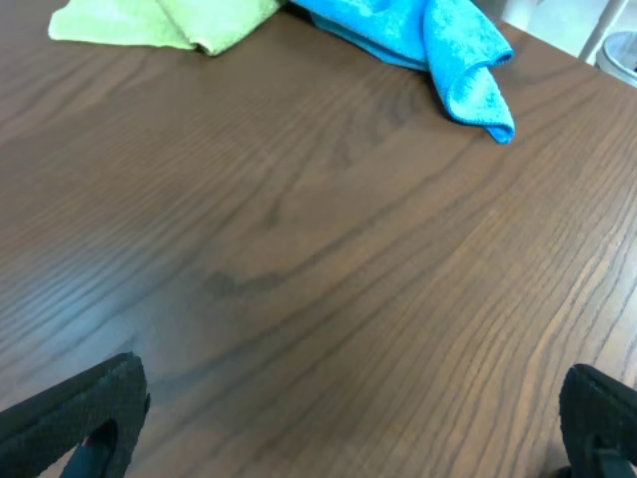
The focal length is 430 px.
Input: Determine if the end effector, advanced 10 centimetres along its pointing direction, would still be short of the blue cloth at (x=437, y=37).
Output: Yes.
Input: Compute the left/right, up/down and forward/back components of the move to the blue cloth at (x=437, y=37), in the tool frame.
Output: Right by 0.066 metres; up by 0.074 metres; forward by 0.308 metres.
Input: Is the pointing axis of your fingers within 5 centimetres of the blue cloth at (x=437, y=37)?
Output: No.
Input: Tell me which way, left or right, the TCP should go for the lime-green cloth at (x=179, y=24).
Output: Left.
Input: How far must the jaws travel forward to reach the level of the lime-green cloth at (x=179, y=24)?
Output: Roughly 0.330 metres.
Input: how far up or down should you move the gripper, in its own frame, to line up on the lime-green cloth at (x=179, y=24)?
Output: Up by 0.085 metres.
